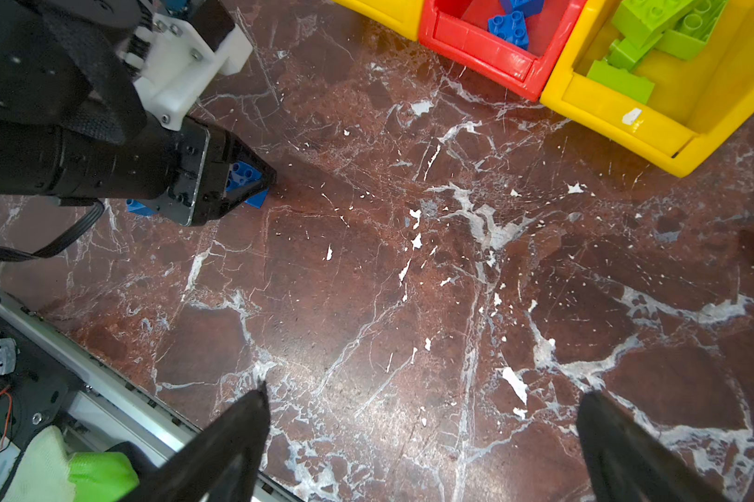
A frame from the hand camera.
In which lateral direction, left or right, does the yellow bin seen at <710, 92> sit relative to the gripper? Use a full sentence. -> To center on the yellow bin seen at <710, 92>, the arm must translate right.
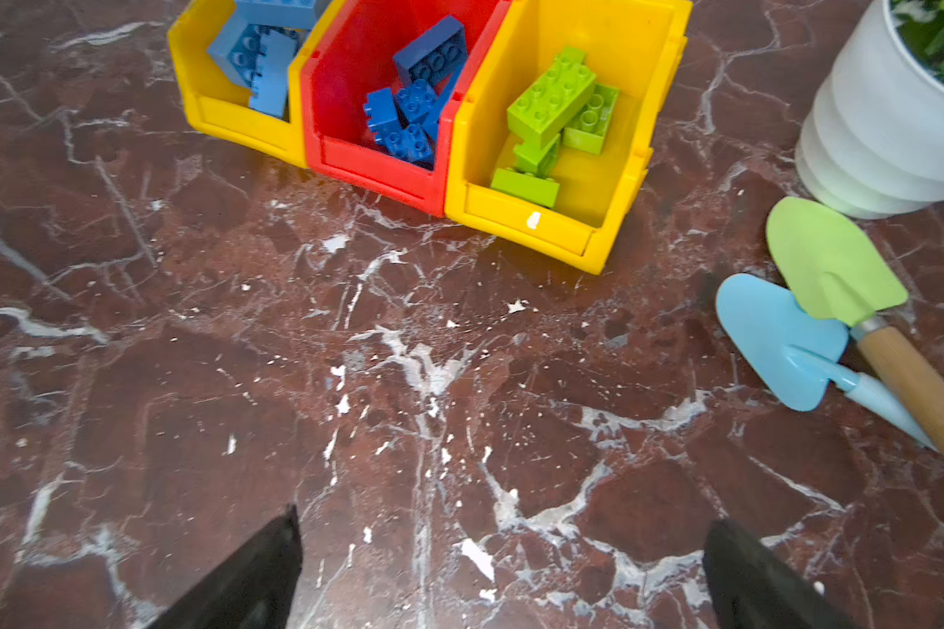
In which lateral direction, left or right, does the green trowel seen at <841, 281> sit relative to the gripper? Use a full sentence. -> To center on the green trowel seen at <841, 281>, the arm must translate right.
